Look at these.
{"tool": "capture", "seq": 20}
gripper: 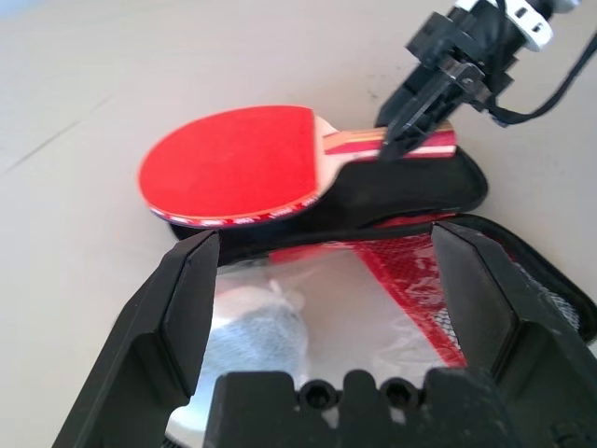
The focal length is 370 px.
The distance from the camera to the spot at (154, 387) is 8.3 cm.
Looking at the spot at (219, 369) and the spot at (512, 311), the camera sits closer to the spot at (512, 311).
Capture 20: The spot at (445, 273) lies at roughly 11.4 cm from the camera.
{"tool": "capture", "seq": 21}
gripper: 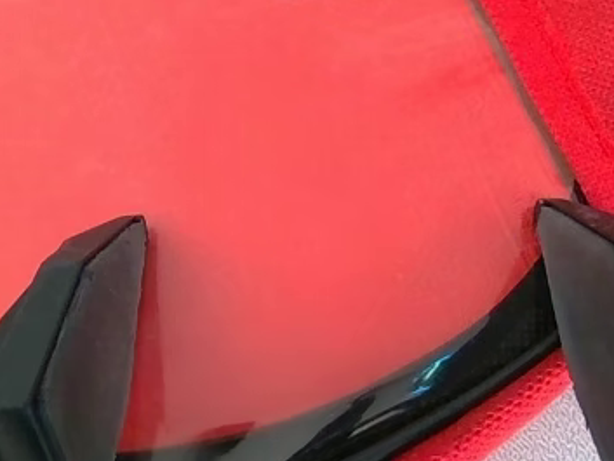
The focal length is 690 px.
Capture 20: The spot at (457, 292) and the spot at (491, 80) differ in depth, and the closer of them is the spot at (457, 292).
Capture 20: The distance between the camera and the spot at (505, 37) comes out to 25.5 cm.
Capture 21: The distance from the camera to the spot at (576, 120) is 14.0 cm.
